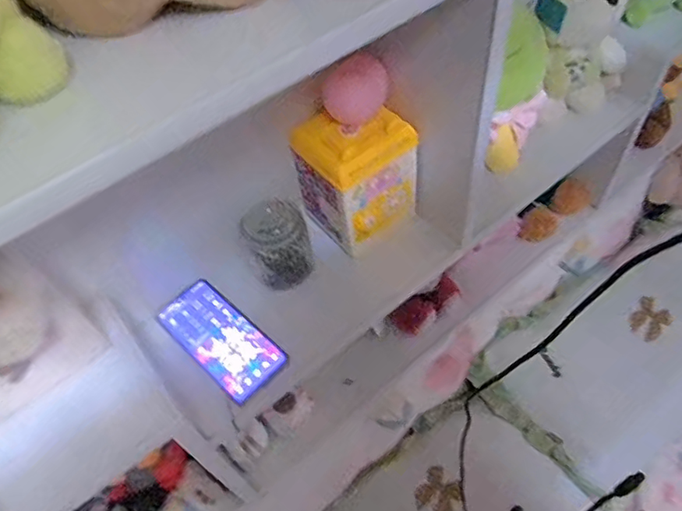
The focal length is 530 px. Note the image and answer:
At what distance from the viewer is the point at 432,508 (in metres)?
1.216

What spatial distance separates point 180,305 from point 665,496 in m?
1.357

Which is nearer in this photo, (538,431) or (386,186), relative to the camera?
(386,186)

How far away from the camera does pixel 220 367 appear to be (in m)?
0.614

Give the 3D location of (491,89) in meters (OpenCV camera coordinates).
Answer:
(0.144, -0.159, 0.509)

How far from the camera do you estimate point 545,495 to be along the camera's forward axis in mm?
1312

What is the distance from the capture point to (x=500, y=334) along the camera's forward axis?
1.329 meters

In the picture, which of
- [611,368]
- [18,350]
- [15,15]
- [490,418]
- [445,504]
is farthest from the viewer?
[611,368]

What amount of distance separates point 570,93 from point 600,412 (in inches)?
36.67

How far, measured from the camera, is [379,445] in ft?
3.944

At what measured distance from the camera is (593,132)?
0.928m

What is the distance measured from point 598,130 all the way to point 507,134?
0.258m

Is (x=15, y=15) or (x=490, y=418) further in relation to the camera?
(x=490, y=418)

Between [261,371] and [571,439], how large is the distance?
108.0cm

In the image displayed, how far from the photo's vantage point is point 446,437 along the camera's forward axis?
50.36 inches

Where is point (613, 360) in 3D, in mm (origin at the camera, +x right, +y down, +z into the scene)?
(771, 296, 1504)

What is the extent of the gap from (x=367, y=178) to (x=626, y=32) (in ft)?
1.997

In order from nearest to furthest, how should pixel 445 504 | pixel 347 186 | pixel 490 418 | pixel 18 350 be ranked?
pixel 18 350 → pixel 347 186 → pixel 445 504 → pixel 490 418

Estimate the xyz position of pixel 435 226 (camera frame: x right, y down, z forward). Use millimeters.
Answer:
(130, -40, 734)

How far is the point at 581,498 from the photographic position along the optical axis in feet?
4.241

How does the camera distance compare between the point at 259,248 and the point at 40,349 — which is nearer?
the point at 40,349

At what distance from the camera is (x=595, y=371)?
1472mm

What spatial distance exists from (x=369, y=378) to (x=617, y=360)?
2.583 ft
